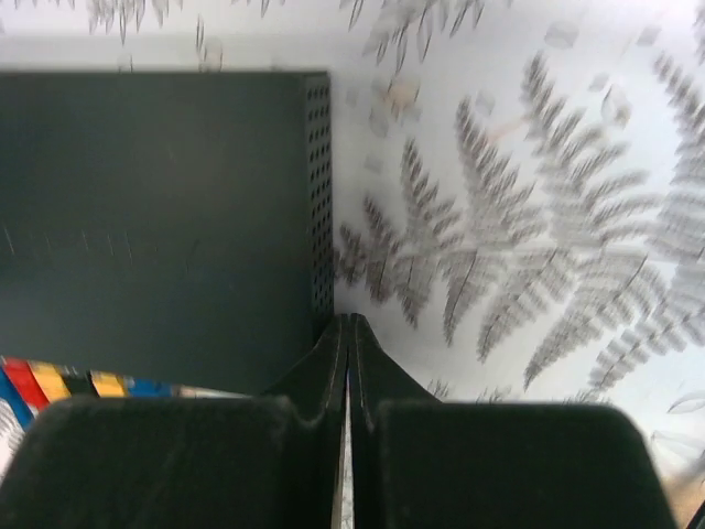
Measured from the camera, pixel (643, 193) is 115 millimeters away.
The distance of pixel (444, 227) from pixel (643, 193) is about 54 millimeters.
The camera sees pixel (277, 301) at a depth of 124 millimeters.
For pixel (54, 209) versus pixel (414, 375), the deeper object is pixel (414, 375).
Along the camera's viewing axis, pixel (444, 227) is 131 millimeters out.
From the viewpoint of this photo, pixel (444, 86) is 115 millimeters away.
